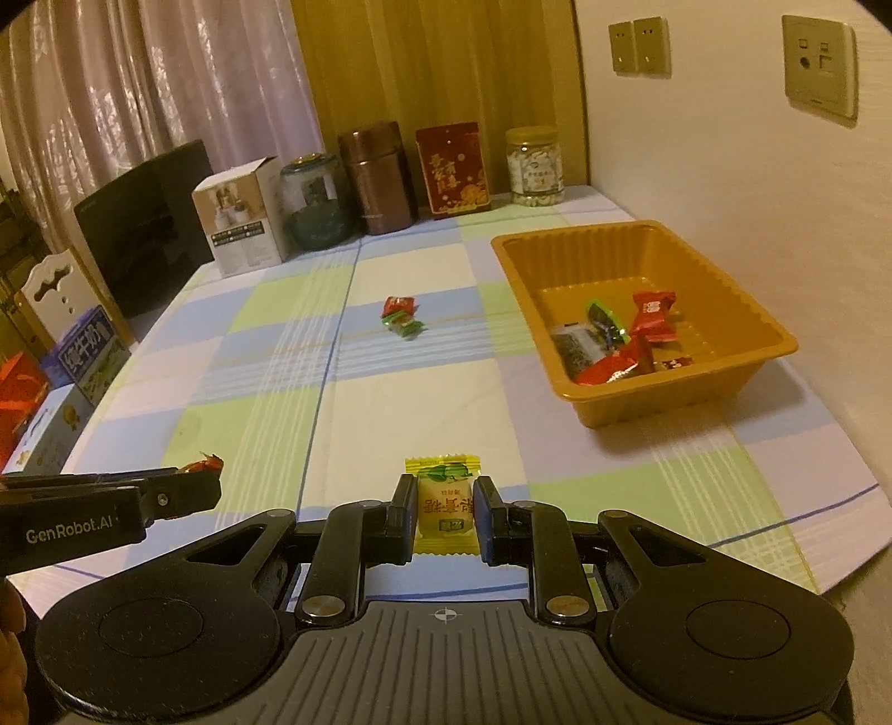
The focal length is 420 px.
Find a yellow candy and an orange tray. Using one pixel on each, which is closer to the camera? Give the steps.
Yellow candy: at (445, 505), depth ≈ 13.0 cm
Orange tray: at (725, 385), depth ≈ 27.6 cm
Comparison: 13.0 < 27.6
Answer: yellow candy
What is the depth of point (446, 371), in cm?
38.8
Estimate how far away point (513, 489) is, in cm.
28.0
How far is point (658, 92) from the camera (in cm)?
40.3
